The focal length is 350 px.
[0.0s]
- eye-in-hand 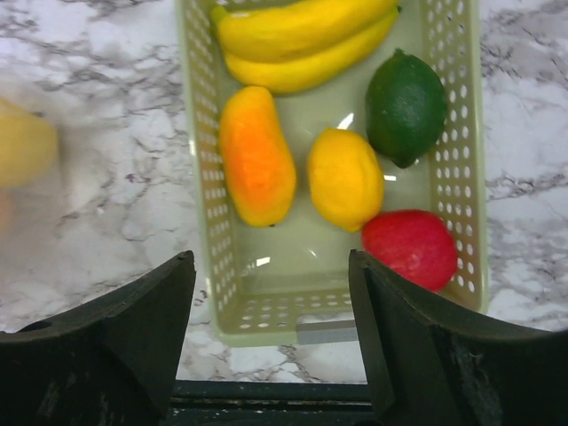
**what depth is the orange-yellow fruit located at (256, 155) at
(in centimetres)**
28.0

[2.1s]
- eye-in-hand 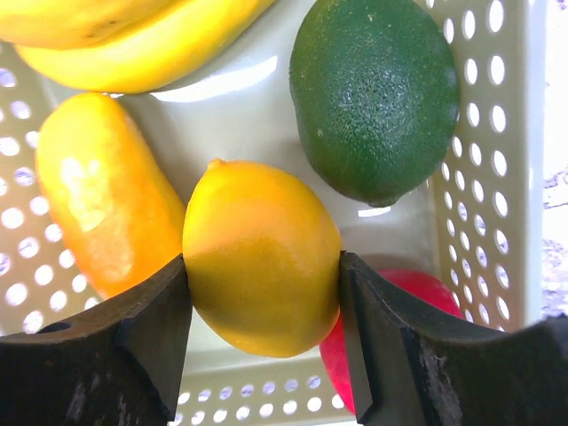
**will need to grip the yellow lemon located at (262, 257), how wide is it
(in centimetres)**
5.7

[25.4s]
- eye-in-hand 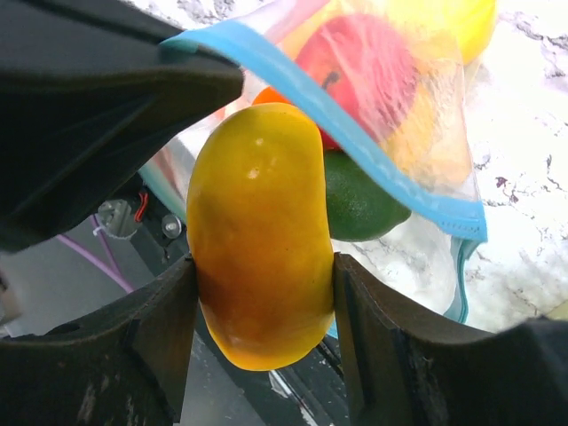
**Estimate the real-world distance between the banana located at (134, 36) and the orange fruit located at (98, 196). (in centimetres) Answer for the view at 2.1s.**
6.7

